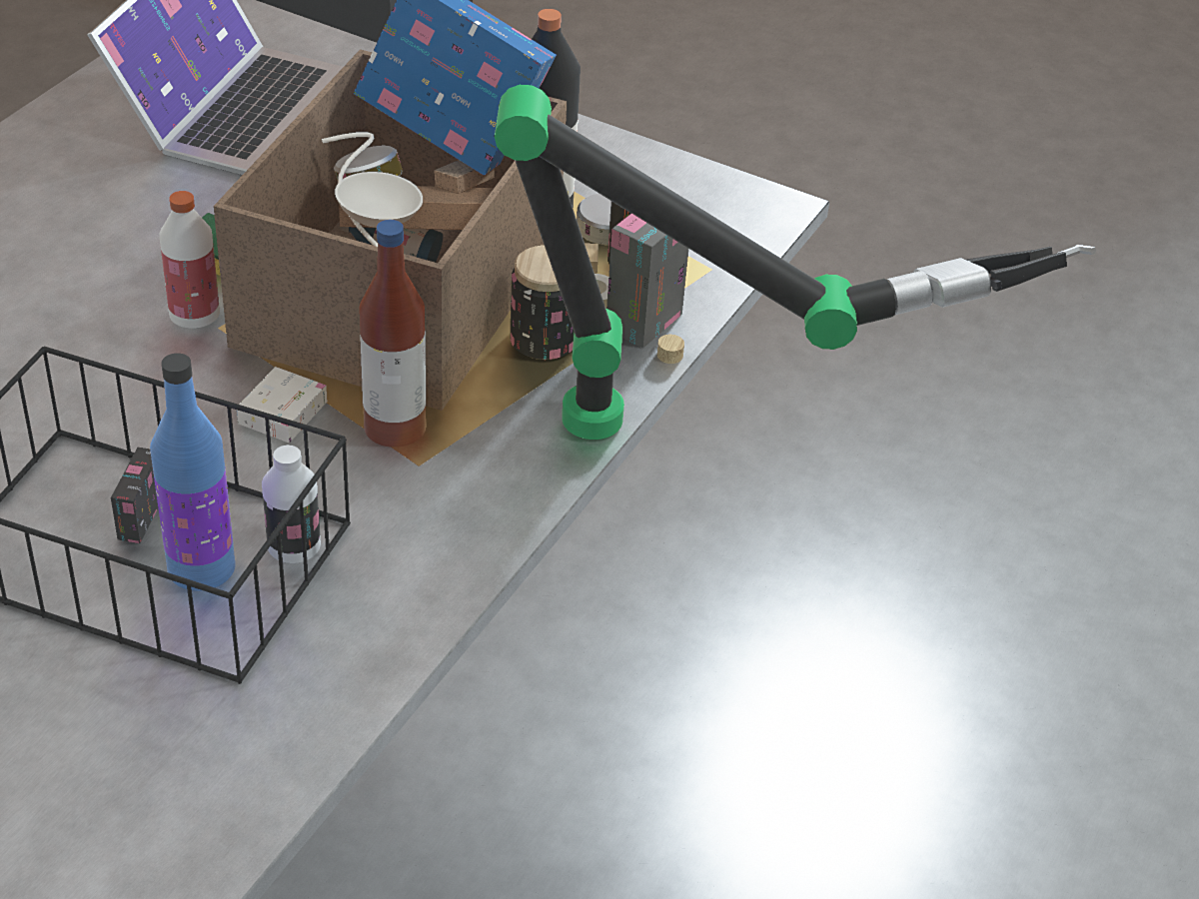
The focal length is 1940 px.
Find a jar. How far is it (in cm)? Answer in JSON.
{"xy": [538, 309], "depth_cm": 243.1}
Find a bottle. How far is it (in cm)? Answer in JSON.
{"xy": [393, 347], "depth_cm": 225.0}
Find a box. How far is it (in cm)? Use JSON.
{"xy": [645, 280], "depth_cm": 244.8}
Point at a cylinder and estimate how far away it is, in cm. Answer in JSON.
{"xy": [670, 349], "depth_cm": 249.0}
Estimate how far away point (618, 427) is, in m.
2.39
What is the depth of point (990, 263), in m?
2.23
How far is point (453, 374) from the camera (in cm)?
241.2
